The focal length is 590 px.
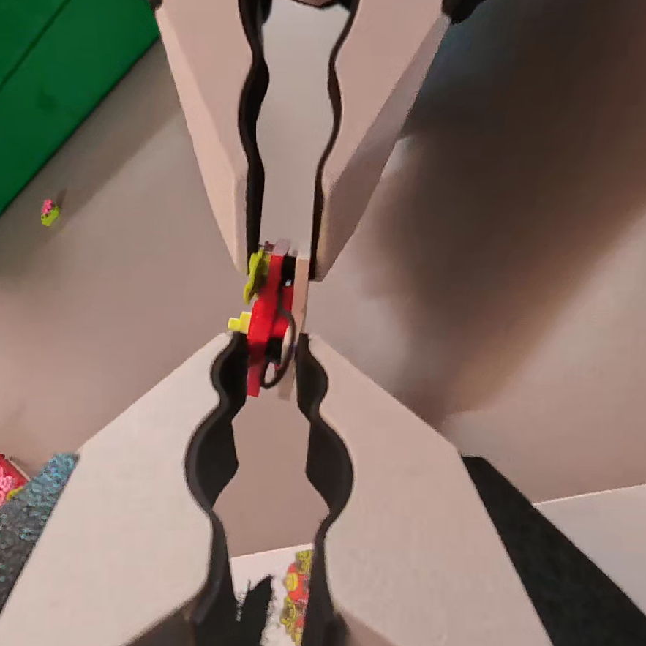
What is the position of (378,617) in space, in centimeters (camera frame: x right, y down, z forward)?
(0.6, 3.5, 6.6)

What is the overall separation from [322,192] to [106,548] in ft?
0.329

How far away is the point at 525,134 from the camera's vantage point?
19.0 centimetres

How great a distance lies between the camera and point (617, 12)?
189 millimetres

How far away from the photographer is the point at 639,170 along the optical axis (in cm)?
16.5

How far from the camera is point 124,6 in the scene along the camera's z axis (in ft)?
1.142

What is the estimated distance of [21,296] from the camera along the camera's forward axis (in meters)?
0.360

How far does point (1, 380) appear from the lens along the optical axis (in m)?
0.335

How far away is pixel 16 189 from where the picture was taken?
416 mm

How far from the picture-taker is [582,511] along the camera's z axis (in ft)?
0.446

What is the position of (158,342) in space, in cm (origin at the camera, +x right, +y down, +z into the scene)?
(-7.5, 1.0, 25.6)

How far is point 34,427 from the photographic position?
0.292m

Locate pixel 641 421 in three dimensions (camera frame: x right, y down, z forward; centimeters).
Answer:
(7.1, 2.4, 13.9)
